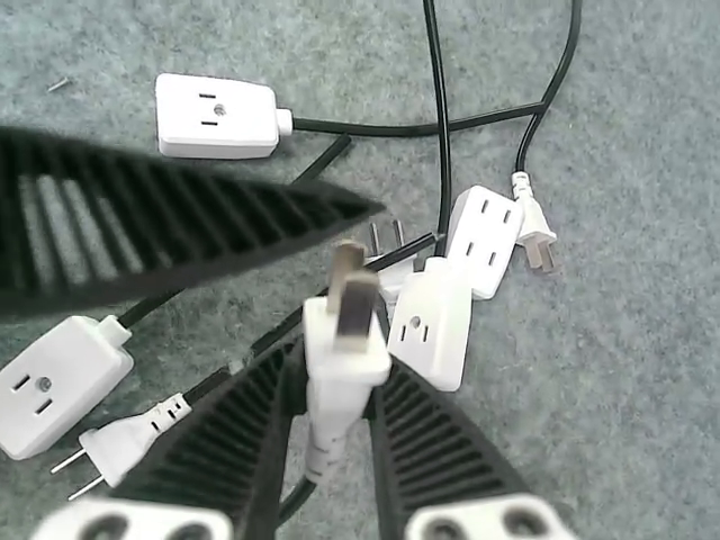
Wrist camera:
The loose plug located at 536,235 and the white two-prong plug located at 343,325: which one is nearer to the camera? Reply in plain English. Answer: That's the white two-prong plug.
The spot at 153,194: more than 100 millimeters from the lens or not? Answer: no
Find the distance between the spot at 136,71 and the camera. (Unit: mm) Reply in plain English. Answer: Roughly 230 millimeters.
depth of the spot at 129,93
(Unit: mm) Reply in plain English. Answer: 228 millimeters.
Which object lies further away from the lens, the spot at 60,21 or the spot at 674,341? Reply in plain English. Answer: That's the spot at 674,341.
How far would I have to move to get from the white two-prong plug located at 343,325 to the loose plug located at 536,235 in a straight line? (Unit: mm) Reply in plain English. Answer: Around 179 millimeters.
Looking at this photo, would you say the spot at 611,287 is nearer to the camera than the spot at 237,260? Answer: no
What's the distance between the spot at 237,260 and the spot at 136,71? (Unit: mm) Reply in plain English. Answer: I get 201 millimeters.
